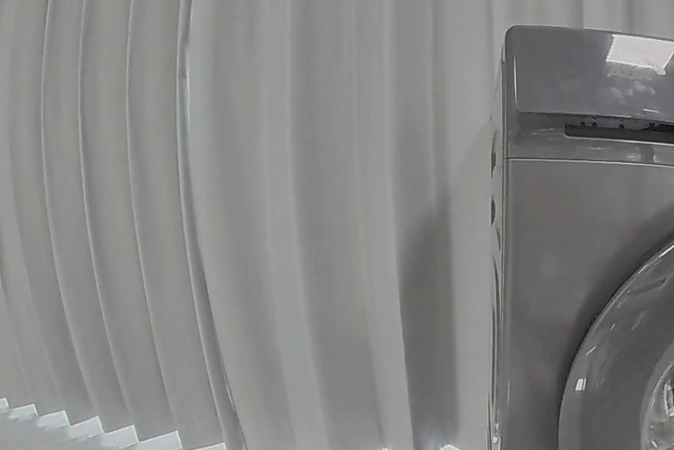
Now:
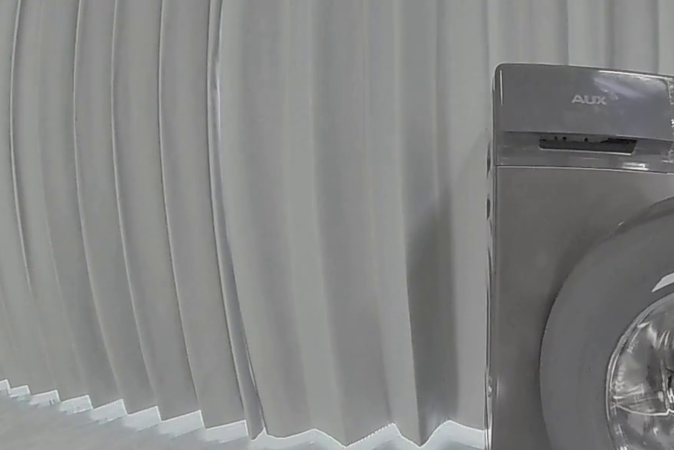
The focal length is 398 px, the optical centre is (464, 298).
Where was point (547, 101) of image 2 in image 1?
[575, 75]
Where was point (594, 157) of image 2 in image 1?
[632, 147]
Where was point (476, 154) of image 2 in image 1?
[478, 149]
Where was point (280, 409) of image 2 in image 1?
[262, 432]
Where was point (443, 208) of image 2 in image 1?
[441, 211]
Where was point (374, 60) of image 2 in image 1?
[361, 42]
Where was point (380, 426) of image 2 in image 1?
out of view
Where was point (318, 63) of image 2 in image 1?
[298, 46]
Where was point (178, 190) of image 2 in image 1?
[147, 192]
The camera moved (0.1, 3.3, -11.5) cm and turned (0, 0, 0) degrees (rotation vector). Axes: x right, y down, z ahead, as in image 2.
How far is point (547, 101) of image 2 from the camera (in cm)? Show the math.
In image 1: (575, 75)
Lens distortion: too large to triangulate
Depth ≈ 43.7 cm
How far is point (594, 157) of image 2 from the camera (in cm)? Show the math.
In image 1: (632, 147)
Lens distortion: too large to triangulate
Depth ≈ 45.6 cm
